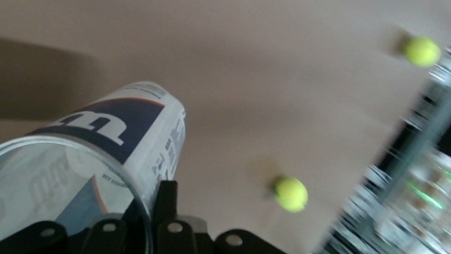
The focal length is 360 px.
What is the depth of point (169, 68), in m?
0.43
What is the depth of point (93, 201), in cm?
19.7
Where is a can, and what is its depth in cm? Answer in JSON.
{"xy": [87, 172], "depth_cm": 20.9}
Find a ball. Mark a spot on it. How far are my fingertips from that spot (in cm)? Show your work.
Where the fingertips would meet: at (156, 215), depth ≈ 16.4 cm
Ball: at (291, 192), depth ≈ 74.7 cm
Forward = object depth - fingertip depth = 74.7 - 16.4 = 58.3 cm
Right of the fingertips ≈ 24.7 cm
Down from the fingertips ≈ 17.2 cm
Straight-line distance = √(forward² + right² + down²) = √(58.3² + 24.7² + 17.2²) = 65.6 cm
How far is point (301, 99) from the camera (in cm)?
66.7
